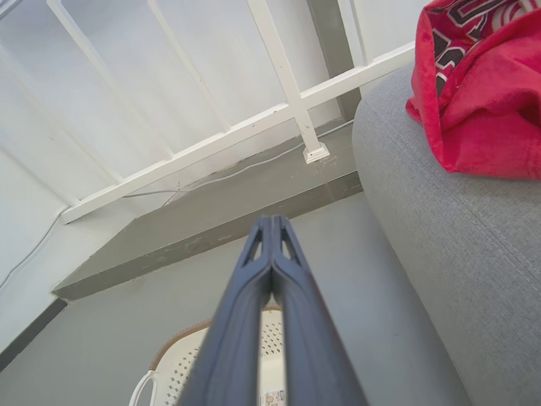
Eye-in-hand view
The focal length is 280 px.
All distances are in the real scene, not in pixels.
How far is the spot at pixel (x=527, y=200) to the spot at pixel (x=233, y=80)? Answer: 89.0 cm.
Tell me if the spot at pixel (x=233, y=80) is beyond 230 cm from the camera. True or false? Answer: False.
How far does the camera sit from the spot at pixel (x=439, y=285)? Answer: 28.7 cm.
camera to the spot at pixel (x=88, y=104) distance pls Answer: 92.6 cm.
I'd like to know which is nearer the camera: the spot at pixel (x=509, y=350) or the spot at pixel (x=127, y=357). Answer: The spot at pixel (x=509, y=350).
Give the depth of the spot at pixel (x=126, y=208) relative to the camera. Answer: 105.4 cm.
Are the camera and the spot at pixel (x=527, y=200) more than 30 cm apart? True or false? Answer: False.
